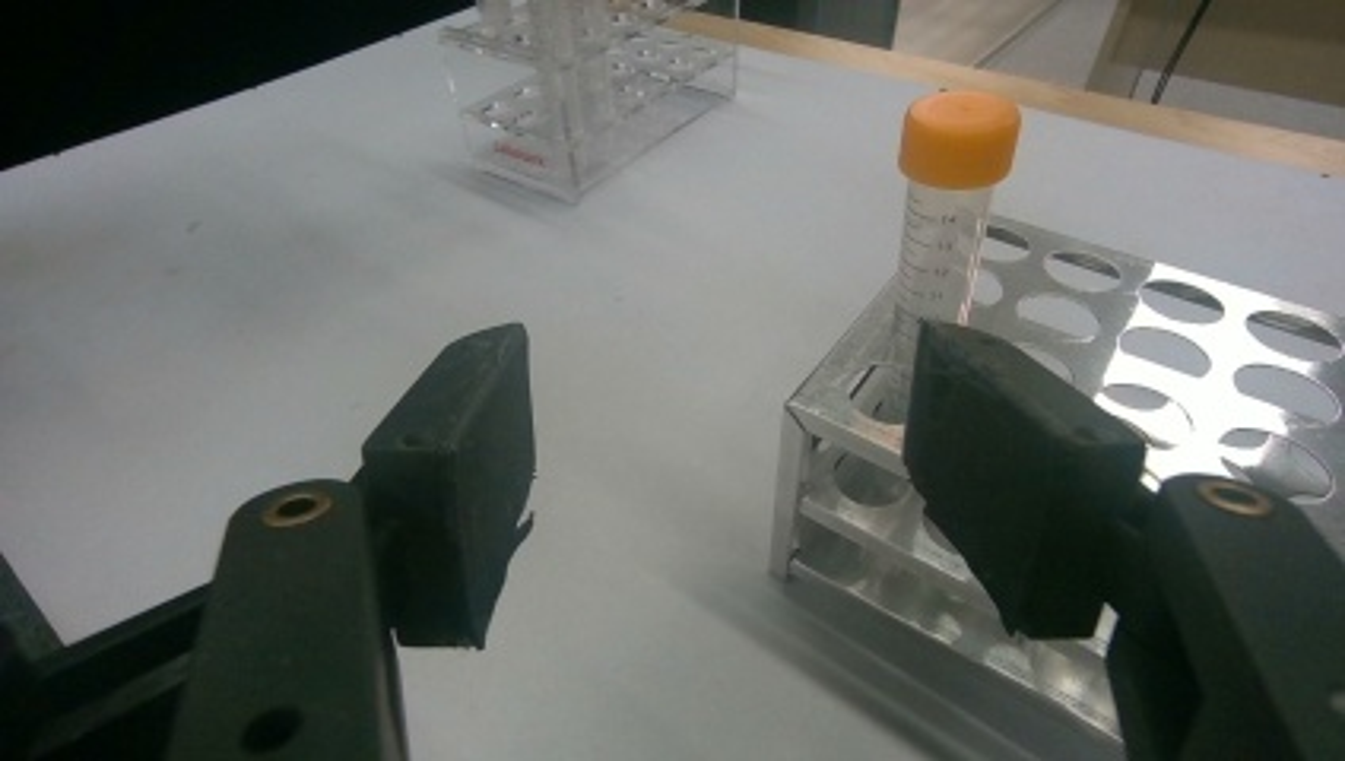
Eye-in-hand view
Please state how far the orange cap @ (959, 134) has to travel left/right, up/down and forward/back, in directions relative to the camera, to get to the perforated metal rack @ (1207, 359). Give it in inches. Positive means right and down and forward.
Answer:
2.8, 1.6, 1.3
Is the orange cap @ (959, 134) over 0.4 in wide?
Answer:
Yes
